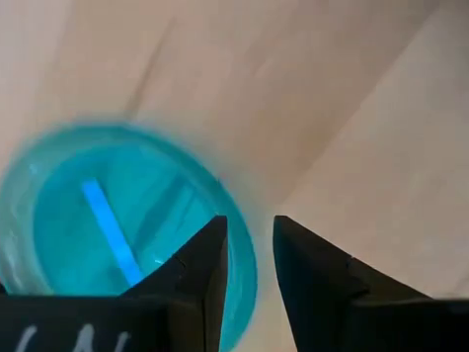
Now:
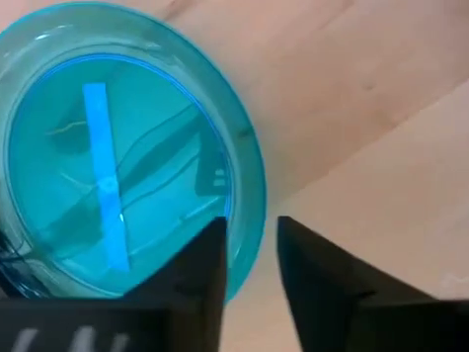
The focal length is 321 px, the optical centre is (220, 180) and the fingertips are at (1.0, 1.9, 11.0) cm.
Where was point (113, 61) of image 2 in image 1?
[97, 158]
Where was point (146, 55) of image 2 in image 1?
[121, 150]
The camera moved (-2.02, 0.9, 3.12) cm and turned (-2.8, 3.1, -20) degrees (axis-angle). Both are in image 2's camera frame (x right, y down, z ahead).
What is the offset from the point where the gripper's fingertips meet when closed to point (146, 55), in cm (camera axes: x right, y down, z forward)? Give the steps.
Match in image 1: (121, 150)
Lens distortion: small
Corrected for the turn = (121, 150) rotated by (2.8, -3.1, 20) degrees = (121, 98)
Disparity in y = 98 - 55 = 43 px
Pixels from centre = 98 - 180 = -82 px
Depth = (focal length * move down - pixels from centre * move ahead) / disparity = (321 * 0.9 - (-82) * 3.12) / 43 = (288.9 - (-255.84)) / 43 = 544.74 / 43 = 12.7 cm
Right of the camera = (x - centre x) * depth / focal length = (146 - 220) * 12.7 / 321 = -2.9 cm
Down from the camera = (y - centre y) * depth / focal length = (55 - 180) * 12.7 / 321 = -4.9 cm
Offset = (right, down, depth) - fingertips = (-2.9, -4.9, 12.7) - (1.0, 1.9, 11.0) = (-3.9, -6.8, 1.7) cm
Would the fingertips close on that exact spot? no
